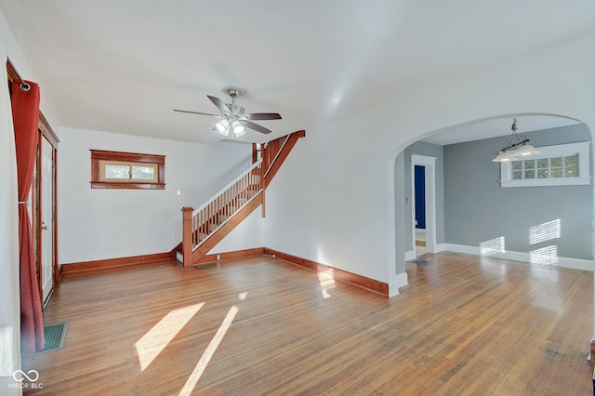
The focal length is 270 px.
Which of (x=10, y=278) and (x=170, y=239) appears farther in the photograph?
(x=170, y=239)

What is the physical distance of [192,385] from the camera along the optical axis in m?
2.01

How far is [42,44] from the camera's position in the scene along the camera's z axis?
2.30m

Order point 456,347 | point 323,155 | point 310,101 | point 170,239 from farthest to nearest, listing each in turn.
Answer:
point 170,239
point 323,155
point 310,101
point 456,347

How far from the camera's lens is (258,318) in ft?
10.2

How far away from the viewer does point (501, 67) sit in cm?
269

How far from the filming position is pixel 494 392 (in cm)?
194

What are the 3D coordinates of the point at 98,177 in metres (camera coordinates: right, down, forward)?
(-3.98, -0.42, 5.33)

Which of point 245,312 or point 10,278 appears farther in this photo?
point 245,312

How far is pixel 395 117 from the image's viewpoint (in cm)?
369

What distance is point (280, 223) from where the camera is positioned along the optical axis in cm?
605

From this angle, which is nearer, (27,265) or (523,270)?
(27,265)

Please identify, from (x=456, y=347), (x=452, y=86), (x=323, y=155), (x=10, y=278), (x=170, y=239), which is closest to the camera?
(x=10, y=278)

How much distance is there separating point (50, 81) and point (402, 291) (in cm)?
522

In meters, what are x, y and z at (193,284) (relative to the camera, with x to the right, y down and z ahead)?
(-1.67, 1.40, 4.30)

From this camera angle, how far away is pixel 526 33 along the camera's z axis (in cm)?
220

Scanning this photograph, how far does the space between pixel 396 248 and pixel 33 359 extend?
4256 mm

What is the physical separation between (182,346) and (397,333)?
2.15 meters

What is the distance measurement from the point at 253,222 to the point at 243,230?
322 millimetres

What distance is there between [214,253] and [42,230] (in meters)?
2.88

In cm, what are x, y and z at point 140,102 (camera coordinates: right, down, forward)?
(-219, -133, 373)

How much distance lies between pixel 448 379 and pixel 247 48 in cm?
321

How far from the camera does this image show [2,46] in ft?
5.88
